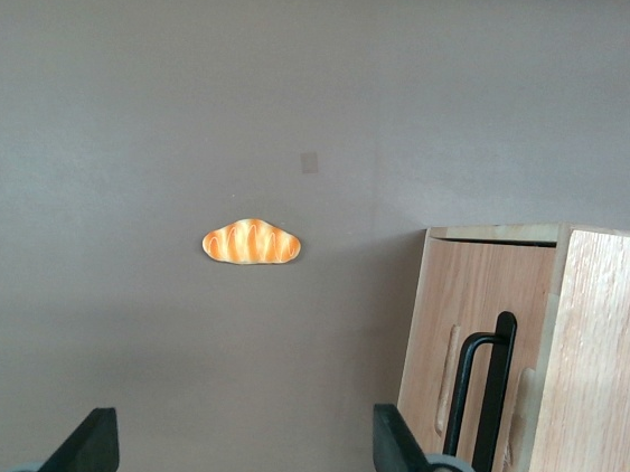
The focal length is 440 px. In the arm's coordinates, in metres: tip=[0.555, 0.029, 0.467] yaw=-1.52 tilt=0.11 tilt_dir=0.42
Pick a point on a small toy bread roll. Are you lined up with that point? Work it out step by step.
Small toy bread roll: pixel (252, 243)
Going straight down, the gripper lands at: (278, 270)
Offset right in the picture ≈ -0.035 m
Offset up in the picture ≈ 0.041 m
Picture right, in the arm's axes = (cos(yaw), sin(yaw)) = (cos(-1.52), sin(-1.52)) = (0.051, -0.999)
Picture up, in the arm's axes = (-sin(yaw), cos(yaw)) = (0.999, 0.051)
Move = offset right × picture right + offset up × picture up = -0.035 × (0.051, -0.999) + 0.041 × (0.999, 0.051) = (0.039, 0.037) m
Goal = tip + move = (0.555, 0.029) + (0.039, 0.037) = (0.594, 0.066) m
Length of the move = √(0.039² + 0.037²) = 0.054 m
Lined up (within 0.02 m)? 0.054 ≥ 0.02, so no
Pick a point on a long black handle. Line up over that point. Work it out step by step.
Long black handle: pixel (492, 395)
Going straight down, the gripper lands at: (278, 270)
Offset right in the picture ≈ 0.189 m
Offset up in the picture ≈ -0.082 m
Picture right, in the arm's axes = (cos(yaw), sin(yaw)) = (cos(-1.52), sin(-1.52)) = (0.051, -0.999)
Picture up, in the arm's axes = (-sin(yaw), cos(yaw)) = (0.999, 0.051)
Move = offset right × picture right + offset up × picture up = 0.189 × (0.051, -0.999) + (-0.082) × (0.999, 0.051) = (-0.072, -0.193) m
Goal = tip + move = (0.555, 0.029) + (-0.072, -0.193) = (0.483, -0.164) m
Length of the move = √((-0.072)² + (-0.193)²) = 0.206 m
Already lined up (within 0.02 m)? 0.206 ≥ 0.02, so no
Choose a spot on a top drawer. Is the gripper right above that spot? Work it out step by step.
Top drawer: pixel (449, 314)
Going straight down, the gripper lands at: (278, 270)
Offset right in the picture ≈ 0.198 m
Offset up in the picture ≈ -0.039 m
Picture right, in the arm's axes = (cos(yaw), sin(yaw)) = (cos(-1.52), sin(-1.52)) = (0.051, -0.999)
Picture up, in the arm's axes = (-sin(yaw), cos(yaw)) = (0.999, 0.051)
Move = offset right × picture right + offset up × picture up = 0.198 × (0.051, -0.999) + (-0.039) × (0.999, 0.051) = (-0.029, -0.200) m
Goal = tip + move = (0.555, 0.029) + (-0.029, -0.200) = (0.526, -0.171) m
Length of the move = √((-0.029)² + (-0.200)²) = 0.202 m
Lined up (within 0.02 m)? 0.202 ≥ 0.02, so no
